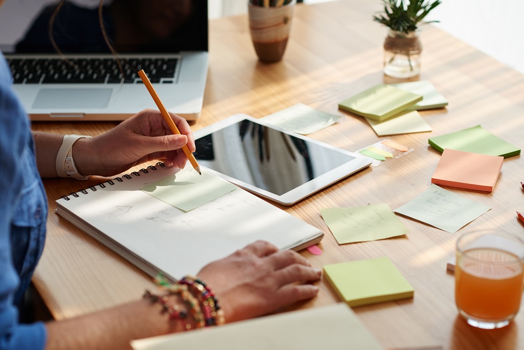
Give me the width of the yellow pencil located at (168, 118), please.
~8 mm
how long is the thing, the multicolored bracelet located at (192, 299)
~76 mm
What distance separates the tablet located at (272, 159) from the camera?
~1114 mm
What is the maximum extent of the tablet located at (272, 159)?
~222 mm
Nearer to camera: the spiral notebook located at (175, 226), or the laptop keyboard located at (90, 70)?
the spiral notebook
